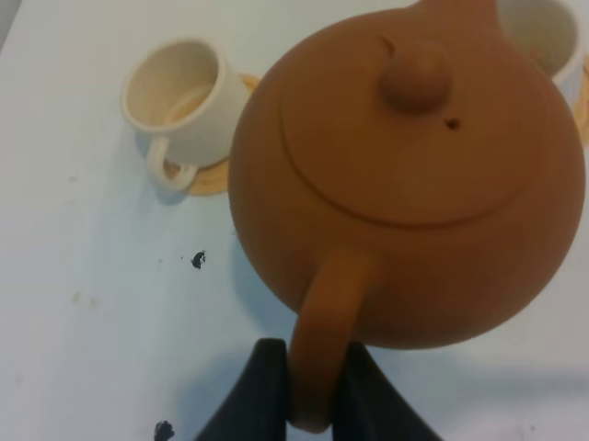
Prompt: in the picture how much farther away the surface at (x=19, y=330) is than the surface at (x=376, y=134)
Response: 16.9 centimeters

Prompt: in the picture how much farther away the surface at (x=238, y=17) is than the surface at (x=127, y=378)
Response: 6.6 centimeters

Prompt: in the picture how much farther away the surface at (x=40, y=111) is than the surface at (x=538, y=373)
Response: 14.2 centimeters

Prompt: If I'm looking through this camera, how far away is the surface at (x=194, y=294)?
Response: 25.6 centimeters

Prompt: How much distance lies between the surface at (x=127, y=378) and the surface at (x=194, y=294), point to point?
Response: 4.7 centimeters

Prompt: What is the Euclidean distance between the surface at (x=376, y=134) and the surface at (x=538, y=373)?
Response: 13.2 centimeters

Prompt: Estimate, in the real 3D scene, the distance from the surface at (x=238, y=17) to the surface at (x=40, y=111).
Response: 13.4 centimeters

